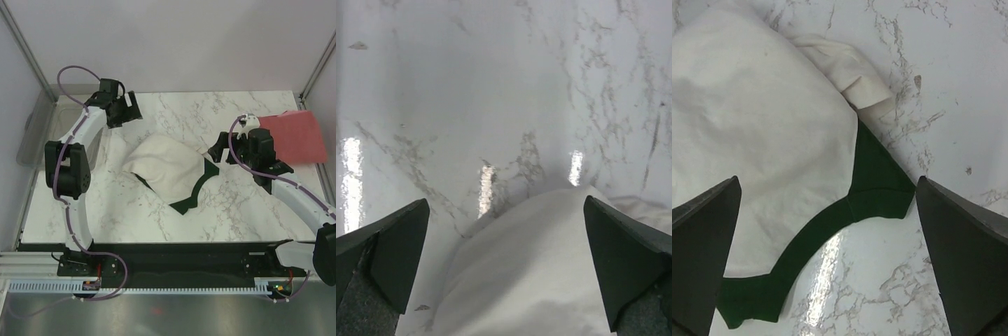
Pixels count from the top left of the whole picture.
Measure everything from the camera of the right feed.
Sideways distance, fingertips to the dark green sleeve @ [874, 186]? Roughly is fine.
0.04 m to the right
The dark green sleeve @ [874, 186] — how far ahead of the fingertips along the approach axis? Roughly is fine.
approximately 0.07 m
